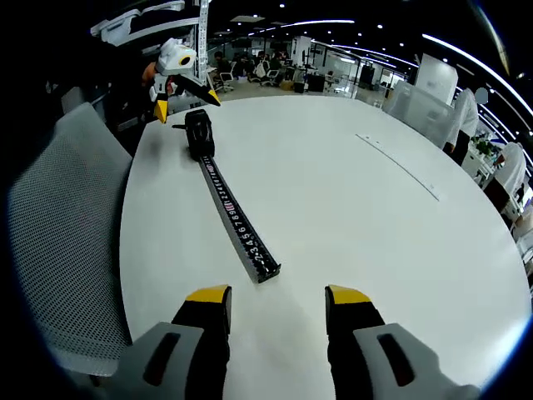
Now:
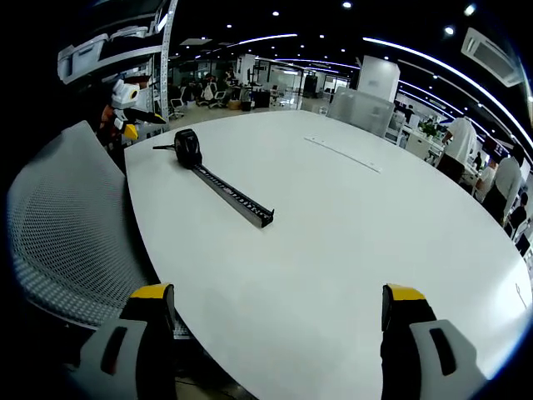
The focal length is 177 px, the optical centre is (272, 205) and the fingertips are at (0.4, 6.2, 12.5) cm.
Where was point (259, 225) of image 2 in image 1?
[255, 279]
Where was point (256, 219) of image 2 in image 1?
[254, 268]
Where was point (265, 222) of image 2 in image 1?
[264, 277]
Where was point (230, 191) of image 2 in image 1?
[232, 208]
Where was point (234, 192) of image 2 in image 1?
[237, 210]
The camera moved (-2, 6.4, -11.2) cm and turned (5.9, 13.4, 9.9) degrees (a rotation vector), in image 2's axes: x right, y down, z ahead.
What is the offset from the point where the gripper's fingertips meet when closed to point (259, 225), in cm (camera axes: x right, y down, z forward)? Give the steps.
Same point in image 1: (255, 279)
Lens distortion: small
Without the rotation = (255, 279) rotated by (-5.9, -13.4, -9.9) degrees = (226, 311)
Shift in y = 311 - 225 = 86 px
Pixels from centre = 311 - 205 = 106 px
Depth = (focal length * move down - pixels from centre * move ahead) / shift = (177 * 6.4 - 106 * (-11.2)) / 86 = (1132.8 - (-1187.2)) / 86 = 2320 / 86 = 27.0 cm
Right of the camera = (x - centre x) * depth / focal length = (259 - 272) * 27.0 / 177 = -2.0 cm
Down from the camera = (y - centre y) * depth / focal length = (225 - 205) * 27.0 / 177 = 3.1 cm
Offset = (right, down, depth) - fingertips = (-2.0, 3.1, 27.0) - (0.4, 6.2, 12.5) = (-2.4, -3.1, 14.5) cm
Would closing now pinch that exact spot? no
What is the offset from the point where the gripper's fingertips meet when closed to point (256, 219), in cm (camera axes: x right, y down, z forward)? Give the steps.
Same point in image 1: (254, 268)
Lens distortion: small
Without the rotation = (254, 268) rotated by (-5.9, -13.4, -9.9) degrees = (223, 299)
Shift in y = 299 - 219 = 80 px
Pixels from centre = 299 - 205 = 94 px
Depth = (focal length * move down - pixels from centre * move ahead) / shift = (177 * 6.4 - 94 * (-11.2)) / 80 = (1132.8 - (-1052.8)) / 80 = 2185.6 / 80 = 27.3 cm
Right of the camera = (x - centre x) * depth / focal length = (256 - 272) * 27.3 / 177 = -2.5 cm
Down from the camera = (y - centre y) * depth / focal length = (219 - 205) * 27.3 / 177 = 2.2 cm
Offset = (right, down, depth) - fingertips = (-2.5, 2.2, 27.3) - (0.4, 6.2, 12.5) = (-2.9, -4.0, 14.8) cm
Would closing now pinch that exact spot? no
